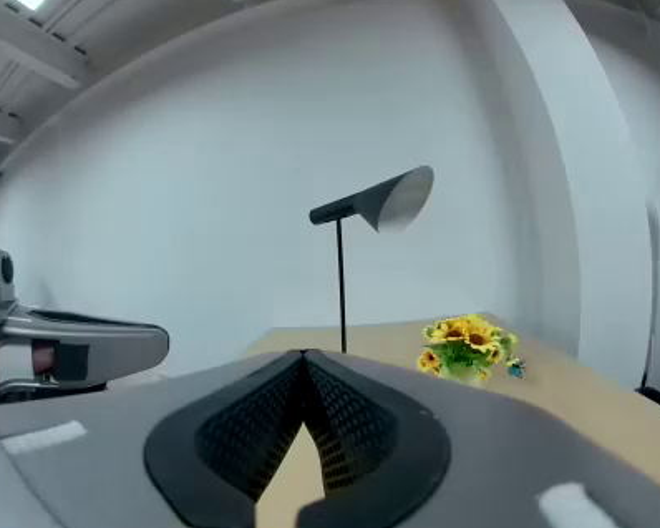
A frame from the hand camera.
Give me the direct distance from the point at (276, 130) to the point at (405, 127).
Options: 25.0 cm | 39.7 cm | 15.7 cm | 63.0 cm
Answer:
63.0 cm
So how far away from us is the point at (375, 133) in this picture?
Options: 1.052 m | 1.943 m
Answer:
1.052 m
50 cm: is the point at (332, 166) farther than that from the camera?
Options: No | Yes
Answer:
Yes
